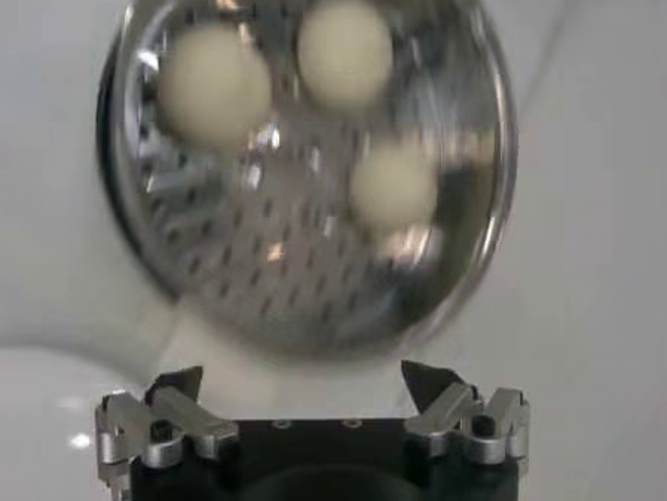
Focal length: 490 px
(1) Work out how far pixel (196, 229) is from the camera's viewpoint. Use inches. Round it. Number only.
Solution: 13
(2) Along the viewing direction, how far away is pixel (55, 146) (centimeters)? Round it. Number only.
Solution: 41
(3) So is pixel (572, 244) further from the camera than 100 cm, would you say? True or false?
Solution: false
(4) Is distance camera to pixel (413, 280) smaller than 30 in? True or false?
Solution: true
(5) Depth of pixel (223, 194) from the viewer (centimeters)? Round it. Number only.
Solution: 34
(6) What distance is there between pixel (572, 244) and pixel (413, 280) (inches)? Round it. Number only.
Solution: 13
